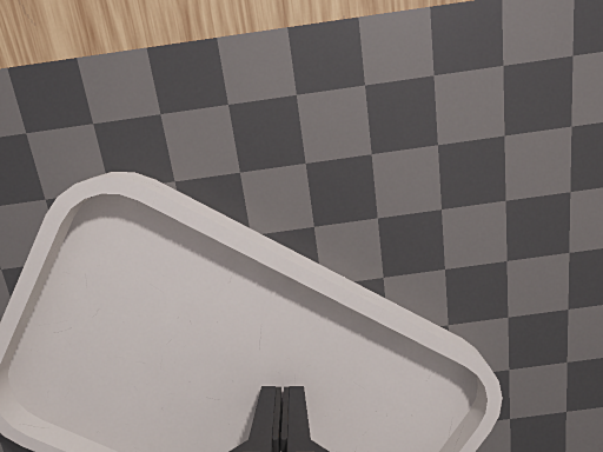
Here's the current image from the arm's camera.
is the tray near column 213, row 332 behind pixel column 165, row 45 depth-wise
yes

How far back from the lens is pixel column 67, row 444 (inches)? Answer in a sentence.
From the viewpoint of this photo, pixel column 67, row 444 is 6.6 inches away.

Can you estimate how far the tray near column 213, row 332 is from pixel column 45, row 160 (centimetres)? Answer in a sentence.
Measured in 3D, the distance from pixel column 45, row 160 to the tray near column 213, row 332 is 8.1 centimetres.

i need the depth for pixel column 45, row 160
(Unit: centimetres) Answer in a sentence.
Measured from the camera, pixel column 45, row 160 is 14.8 centimetres away.

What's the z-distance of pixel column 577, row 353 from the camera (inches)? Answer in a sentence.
The estimated depth of pixel column 577, row 353 from the camera is 6.7 inches.

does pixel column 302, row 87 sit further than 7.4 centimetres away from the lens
yes

